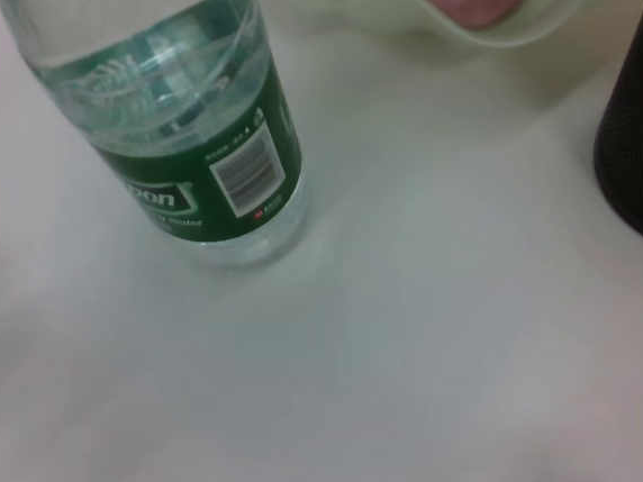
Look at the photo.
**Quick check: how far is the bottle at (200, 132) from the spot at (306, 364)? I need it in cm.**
about 9.5 centimetres

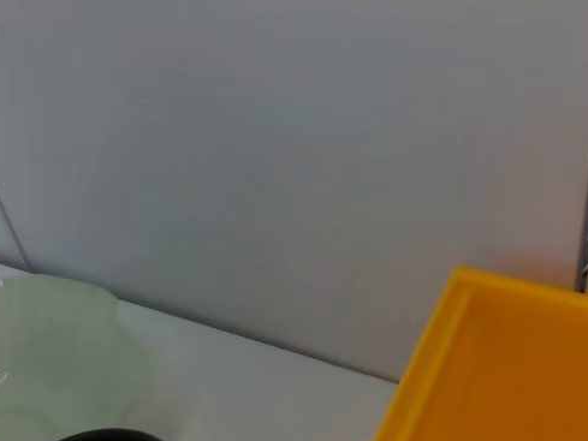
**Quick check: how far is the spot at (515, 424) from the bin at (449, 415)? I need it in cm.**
about 6.5 centimetres

